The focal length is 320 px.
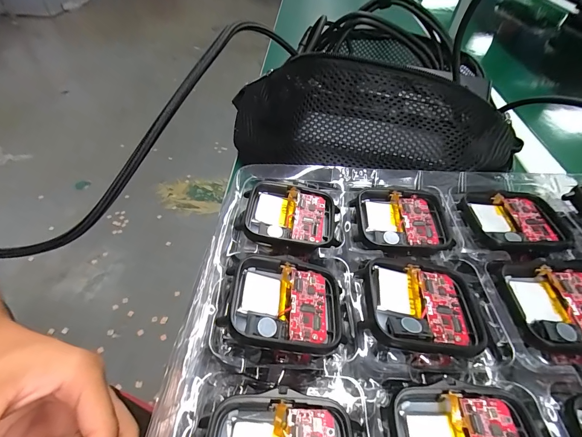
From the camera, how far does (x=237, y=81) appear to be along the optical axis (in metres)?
1.34

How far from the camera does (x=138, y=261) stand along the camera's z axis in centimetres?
110.1

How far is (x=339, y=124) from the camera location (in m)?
0.25

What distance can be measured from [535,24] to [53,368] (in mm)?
1519

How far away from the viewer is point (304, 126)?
258 mm

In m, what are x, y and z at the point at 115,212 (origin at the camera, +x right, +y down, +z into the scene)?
(-0.645, -0.023, 1.180)

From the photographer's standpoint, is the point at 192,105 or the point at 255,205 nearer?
the point at 255,205

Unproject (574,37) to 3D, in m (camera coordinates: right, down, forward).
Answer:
(0.687, -0.438, 0.775)

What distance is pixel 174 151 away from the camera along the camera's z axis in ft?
4.87

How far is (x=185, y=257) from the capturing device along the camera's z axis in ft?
3.67

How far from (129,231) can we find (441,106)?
1.16 meters

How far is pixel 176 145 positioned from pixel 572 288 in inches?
60.50

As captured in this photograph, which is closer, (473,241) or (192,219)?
(473,241)

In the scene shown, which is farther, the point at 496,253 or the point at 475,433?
the point at 496,253

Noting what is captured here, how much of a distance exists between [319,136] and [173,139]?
137.6 centimetres

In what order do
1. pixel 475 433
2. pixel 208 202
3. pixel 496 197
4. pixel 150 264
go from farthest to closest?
pixel 208 202 → pixel 150 264 → pixel 496 197 → pixel 475 433

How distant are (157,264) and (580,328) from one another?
113.1 cm

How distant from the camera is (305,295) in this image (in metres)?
0.13

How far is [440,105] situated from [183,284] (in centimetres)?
95.3

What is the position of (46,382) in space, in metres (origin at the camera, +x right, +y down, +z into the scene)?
(-0.144, 0.097, 0.188)

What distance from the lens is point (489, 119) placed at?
26.9cm

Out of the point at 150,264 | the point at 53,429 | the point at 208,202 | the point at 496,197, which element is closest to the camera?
the point at 496,197

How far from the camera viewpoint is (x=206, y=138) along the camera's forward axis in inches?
57.96
